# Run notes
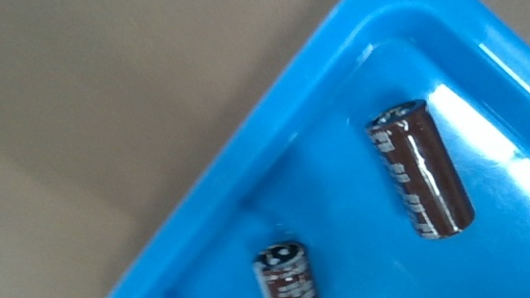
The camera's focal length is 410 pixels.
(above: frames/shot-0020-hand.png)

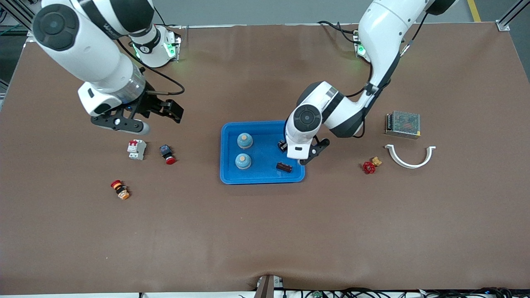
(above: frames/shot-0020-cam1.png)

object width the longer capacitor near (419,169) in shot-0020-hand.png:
0.026 metres
